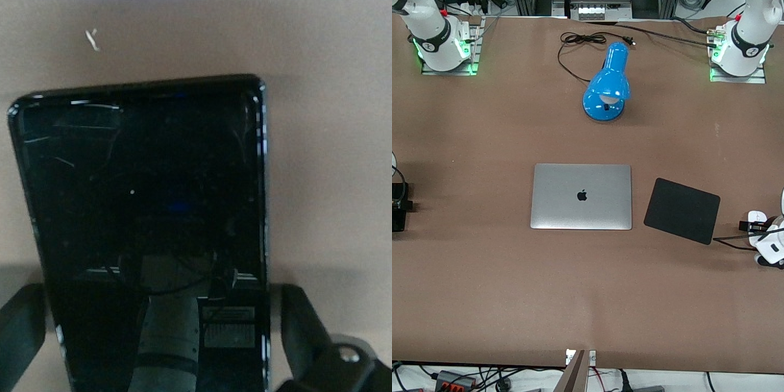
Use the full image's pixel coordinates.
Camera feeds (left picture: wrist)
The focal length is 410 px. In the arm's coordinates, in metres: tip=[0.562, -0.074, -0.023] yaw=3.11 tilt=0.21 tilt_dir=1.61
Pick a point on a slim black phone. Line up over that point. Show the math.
Slim black phone: pixel (150, 221)
Where the gripper would land: (167, 295)
Gap right in the image ≈ -0.003 m
Gap up in the image ≈ 0.051 m
Image right, in the arm's axes = (cos(yaw), sin(yaw)) = (cos(3.11), sin(3.11)) = (-1.000, 0.032)
Image up, in the arm's axes = (-sin(yaw), cos(yaw)) = (-0.032, -1.000)
Move = gap right * image right + gap up * image up = -0.003 * (-1.000, 0.032) + 0.051 * (-0.032, -1.000) = (0.001, -0.051) m
Target = tip + move = (0.562, -0.074) + (0.001, -0.051) = (0.563, -0.125) m
Length of the move = sqrt(0.001^2 + (-0.051)^2) = 0.051 m
Lined up before moving (within 0.02 m)? 0.051 >= 0.02, so no
